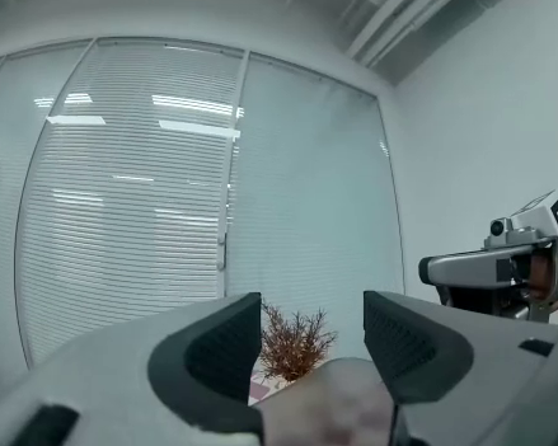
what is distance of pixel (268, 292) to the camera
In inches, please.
about 33.9 inches
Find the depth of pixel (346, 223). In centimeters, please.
about 101.2 centimeters
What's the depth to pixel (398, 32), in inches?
about 33.9 inches
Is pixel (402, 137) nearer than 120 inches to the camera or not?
yes
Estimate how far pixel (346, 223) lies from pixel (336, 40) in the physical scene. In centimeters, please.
about 164.1 centimeters
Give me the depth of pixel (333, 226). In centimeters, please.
about 98.6 centimeters
